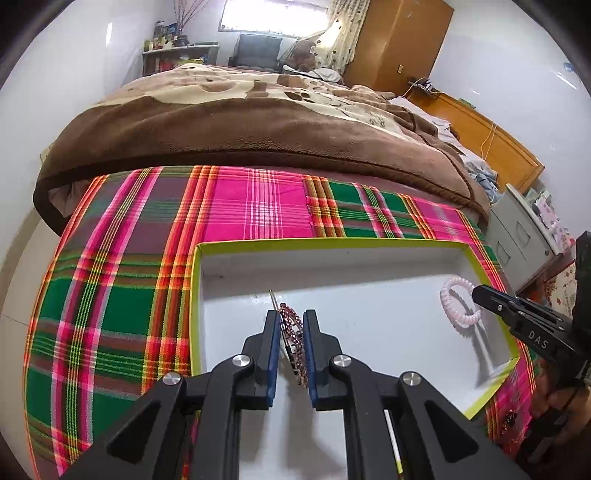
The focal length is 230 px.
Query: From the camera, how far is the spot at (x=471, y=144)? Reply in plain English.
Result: That's 106.6 centimetres.
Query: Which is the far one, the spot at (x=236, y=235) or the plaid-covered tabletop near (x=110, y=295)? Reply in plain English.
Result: The spot at (x=236, y=235), it's more distant.
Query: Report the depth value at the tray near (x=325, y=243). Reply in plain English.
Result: The depth is 15.6 centimetres.
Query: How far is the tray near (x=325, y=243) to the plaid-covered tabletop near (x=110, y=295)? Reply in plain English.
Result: Roughly 16.0 centimetres in a straight line.
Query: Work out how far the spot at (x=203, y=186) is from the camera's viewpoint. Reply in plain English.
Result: It's roughly 20.8 centimetres from the lens.
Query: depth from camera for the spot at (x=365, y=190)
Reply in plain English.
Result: 27.0 centimetres.
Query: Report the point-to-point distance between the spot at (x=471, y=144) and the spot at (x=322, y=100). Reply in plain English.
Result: Roughly 118.3 centimetres in a straight line.
